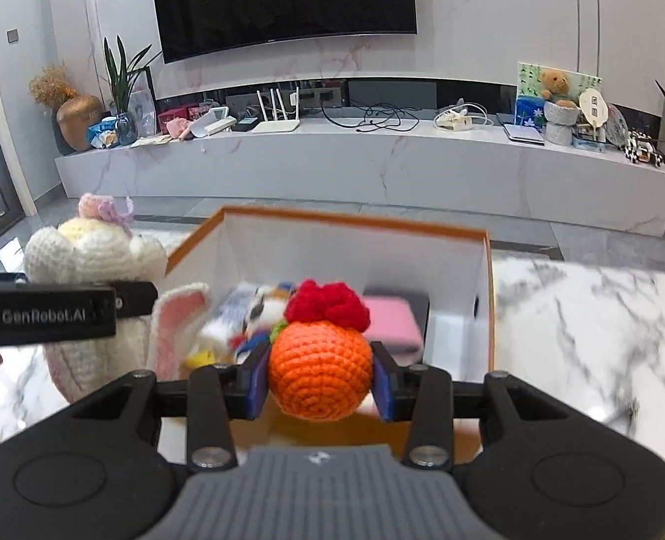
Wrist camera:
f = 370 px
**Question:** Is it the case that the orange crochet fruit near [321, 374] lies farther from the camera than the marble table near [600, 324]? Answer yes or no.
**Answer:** No.

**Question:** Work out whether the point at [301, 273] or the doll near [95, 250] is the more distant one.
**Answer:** point at [301, 273]

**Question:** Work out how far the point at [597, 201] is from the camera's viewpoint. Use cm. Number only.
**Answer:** 120.3

